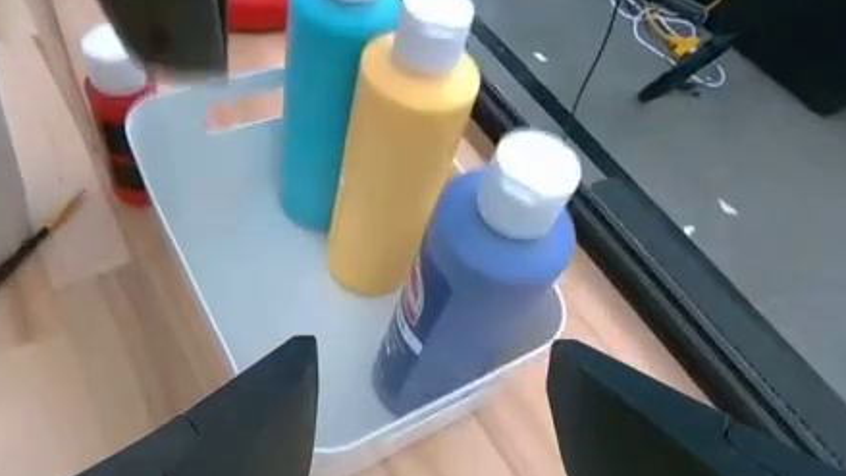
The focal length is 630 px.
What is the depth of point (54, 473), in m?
0.27
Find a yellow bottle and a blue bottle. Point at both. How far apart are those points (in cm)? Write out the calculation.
Yellow bottle: at (419, 81), depth ≈ 24.5 cm
Blue bottle: at (500, 236), depth ≈ 19.8 cm
Gap across the image ≈ 6.8 cm
Depth gap = 24.5 - 19.8 = 4.7 cm
Distance = √(gap across the image² + depth gap²) = √(6.8² + 4.7²) = 8.3 cm
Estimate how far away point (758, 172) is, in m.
1.83
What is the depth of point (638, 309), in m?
0.38
